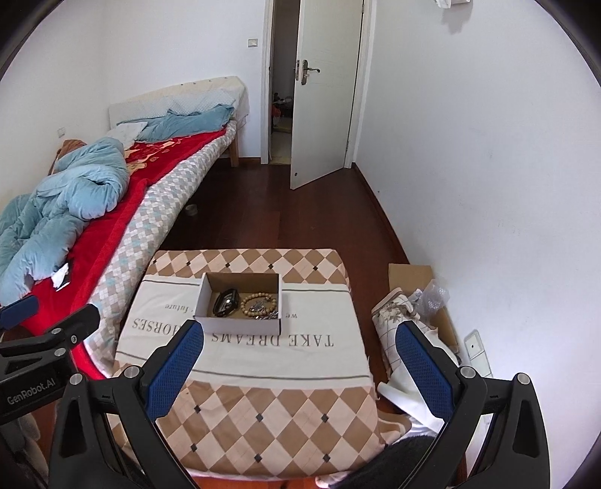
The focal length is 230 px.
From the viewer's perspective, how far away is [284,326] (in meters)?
0.507

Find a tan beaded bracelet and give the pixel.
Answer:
(259,301)

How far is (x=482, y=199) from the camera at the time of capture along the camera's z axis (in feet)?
2.101

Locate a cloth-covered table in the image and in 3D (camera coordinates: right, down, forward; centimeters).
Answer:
(262, 394), at (-7.0, 26.9, 38.9)

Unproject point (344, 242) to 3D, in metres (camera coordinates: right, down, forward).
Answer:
(0.292, -0.088, 1.460)

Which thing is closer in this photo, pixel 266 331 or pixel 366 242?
pixel 266 331

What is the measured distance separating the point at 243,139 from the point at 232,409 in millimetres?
2304

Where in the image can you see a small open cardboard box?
(240,321)

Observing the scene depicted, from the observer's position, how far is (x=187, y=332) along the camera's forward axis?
0.304 feet

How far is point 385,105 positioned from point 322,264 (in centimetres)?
149.2

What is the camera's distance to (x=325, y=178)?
2.126 metres

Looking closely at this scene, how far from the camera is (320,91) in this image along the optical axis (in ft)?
4.788

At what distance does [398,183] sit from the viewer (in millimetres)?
1362

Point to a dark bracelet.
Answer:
(226, 302)

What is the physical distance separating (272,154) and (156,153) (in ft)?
4.841

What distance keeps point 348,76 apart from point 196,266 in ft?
6.526

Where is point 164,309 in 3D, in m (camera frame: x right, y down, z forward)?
(-0.341, 0.135, 0.506)

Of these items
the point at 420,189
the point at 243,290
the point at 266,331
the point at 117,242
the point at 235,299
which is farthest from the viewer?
the point at 420,189

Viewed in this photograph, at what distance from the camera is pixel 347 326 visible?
51.4 cm

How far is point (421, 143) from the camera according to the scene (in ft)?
3.385

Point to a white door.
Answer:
[322, 94]

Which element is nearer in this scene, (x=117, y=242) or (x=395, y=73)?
(x=117, y=242)
